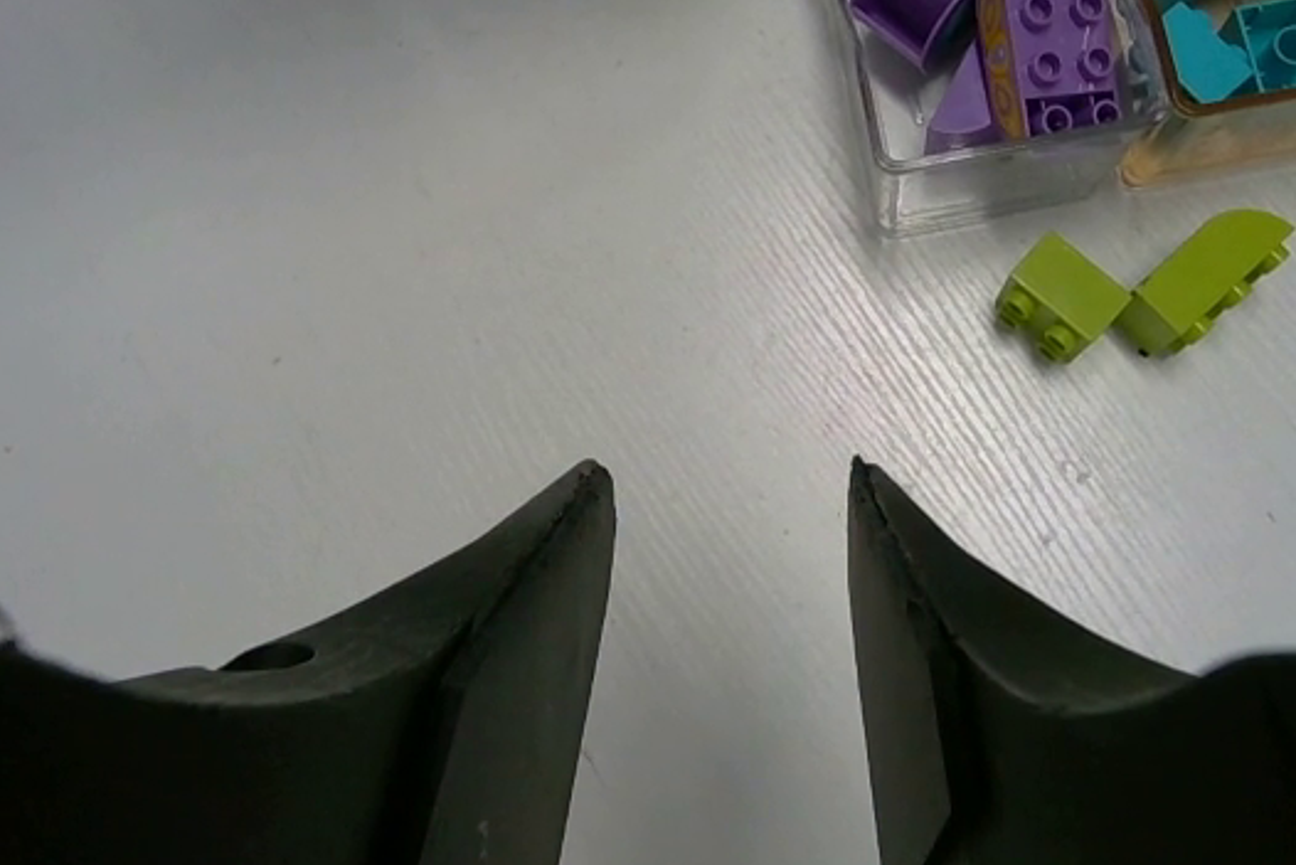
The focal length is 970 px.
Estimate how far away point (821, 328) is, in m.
0.32
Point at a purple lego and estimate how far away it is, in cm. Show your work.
Location: (1045, 25)
Endpoints: (982, 40), (1109, 22)
Size in the image = sqrt((1109 - 982)^2 + (40 - 22)^2) = 128 px
Physical size ≈ 3.6 cm
Depth = focal length * physical size / size in the image = 970 * 3.6 / 128 = 27.3 cm
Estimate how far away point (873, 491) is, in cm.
12.8
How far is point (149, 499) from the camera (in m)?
0.33
